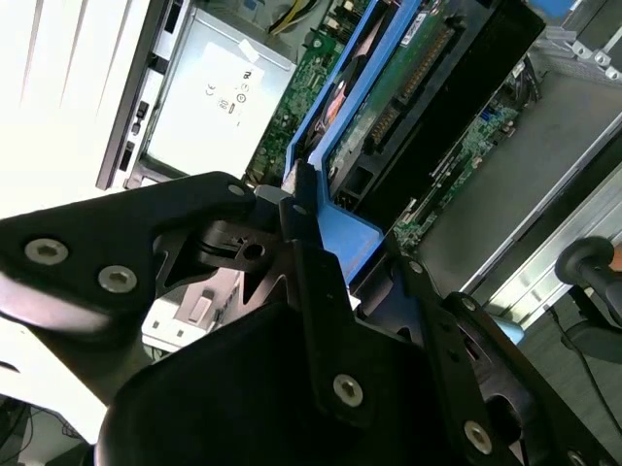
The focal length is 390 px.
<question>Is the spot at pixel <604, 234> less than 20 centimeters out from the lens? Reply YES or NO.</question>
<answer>NO.</answer>
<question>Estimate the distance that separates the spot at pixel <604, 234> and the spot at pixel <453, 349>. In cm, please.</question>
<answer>59.4 centimeters.</answer>
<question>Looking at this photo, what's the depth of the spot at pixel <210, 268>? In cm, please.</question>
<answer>10.5 centimeters.</answer>
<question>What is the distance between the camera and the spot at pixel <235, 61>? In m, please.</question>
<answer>0.273 meters.</answer>
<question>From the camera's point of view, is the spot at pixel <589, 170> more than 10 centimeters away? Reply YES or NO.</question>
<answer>YES.</answer>
